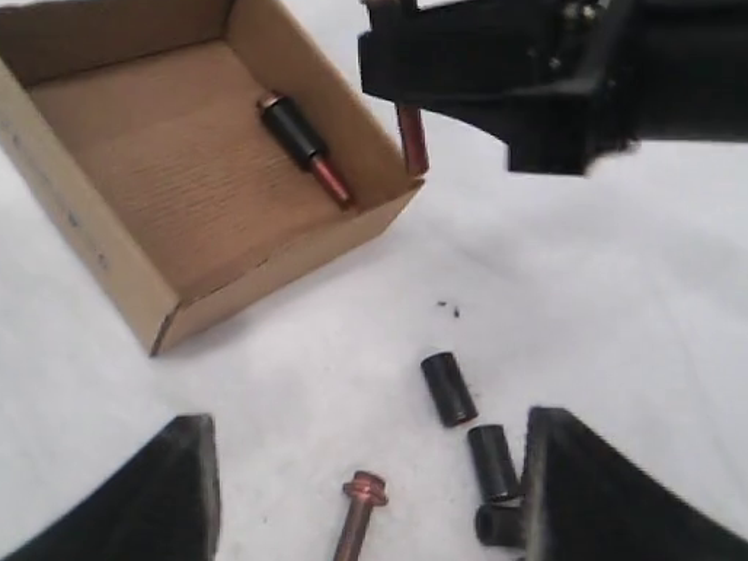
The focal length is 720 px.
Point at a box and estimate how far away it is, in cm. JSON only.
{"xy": [58, 181], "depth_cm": 28.8}
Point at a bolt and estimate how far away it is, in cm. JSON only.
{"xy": [345, 560], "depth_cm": 29.0}
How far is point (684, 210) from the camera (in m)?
0.515
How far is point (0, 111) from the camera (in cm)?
30.2
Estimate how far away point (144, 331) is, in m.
0.296
